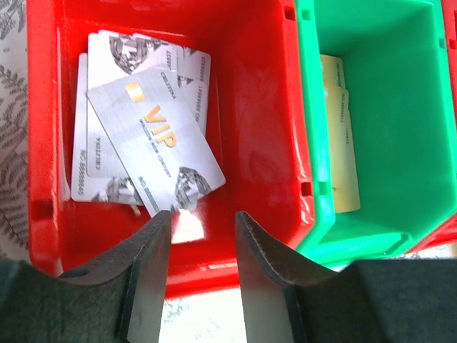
Looking from the camera, should the label 'the VIP credit card at (141, 106) is on the right of the yellow card at (344, 180)' be rejected? Return JSON.

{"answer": "yes"}

Suppose this picture is shown in a mirrored, selfie-style preview. Does the yellow card at (344, 180) appear on the right or left side of the VIP credit card at (141, 106)? Return JSON.

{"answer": "left"}

Going from the bottom of the image toward the top, which do you get to later: the VIP credit card at (141, 106) or the yellow card at (344, 180)? Return JSON.

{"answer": "the VIP credit card"}

If the image centre were the origin and the x-axis pointed right, would the green bin at (384, 33)'s x value be positive or negative? Return JSON.

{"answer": "positive"}

